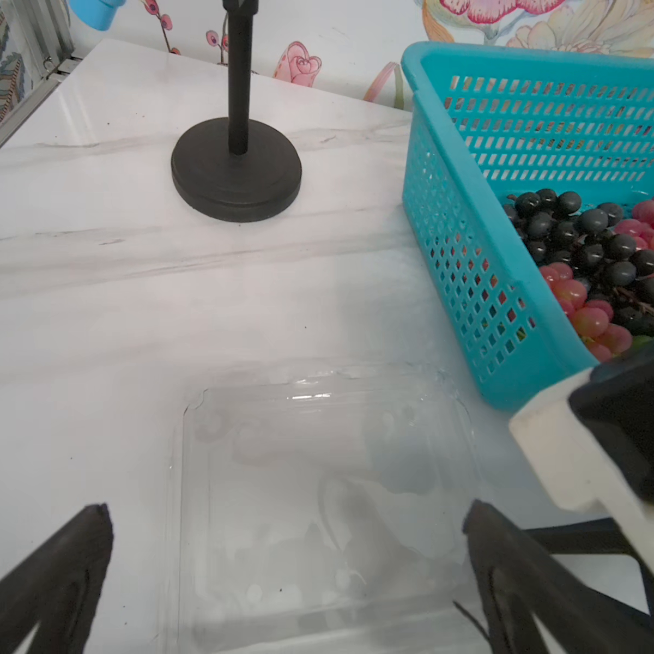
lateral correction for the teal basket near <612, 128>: right
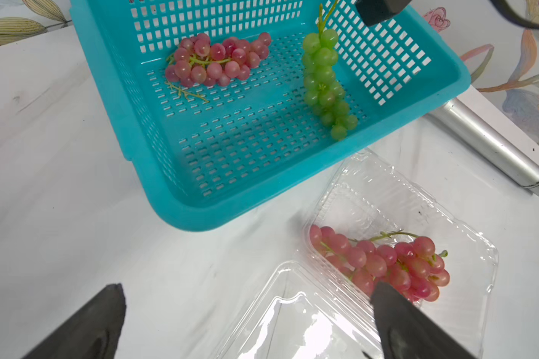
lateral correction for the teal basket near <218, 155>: left
